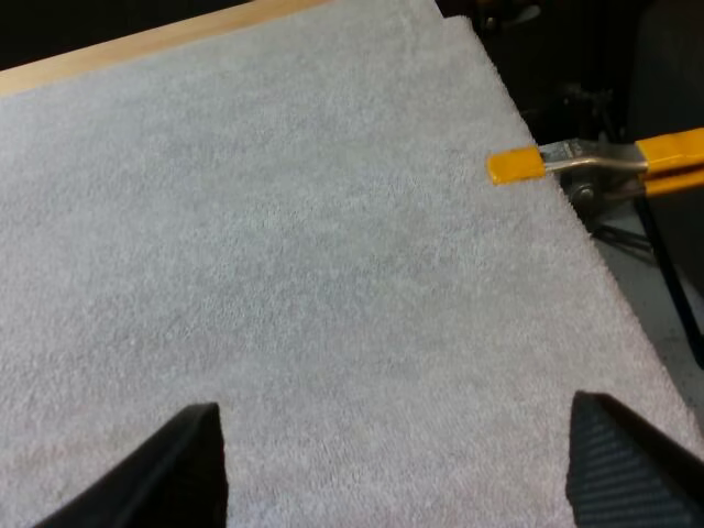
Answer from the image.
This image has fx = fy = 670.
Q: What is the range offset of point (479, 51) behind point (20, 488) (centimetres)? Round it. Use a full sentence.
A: Subtracting the depth of point (20, 488) from that of point (479, 51) gives 16 cm.
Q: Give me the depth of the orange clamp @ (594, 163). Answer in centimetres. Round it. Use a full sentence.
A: From the look of it, the orange clamp @ (594, 163) is 40 cm from the camera.
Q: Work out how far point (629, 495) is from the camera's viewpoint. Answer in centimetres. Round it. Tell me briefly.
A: The z-distance from the camera to point (629, 495) is 9 cm.
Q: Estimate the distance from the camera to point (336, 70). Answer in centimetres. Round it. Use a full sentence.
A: From the look of it, point (336, 70) is 49 cm from the camera.
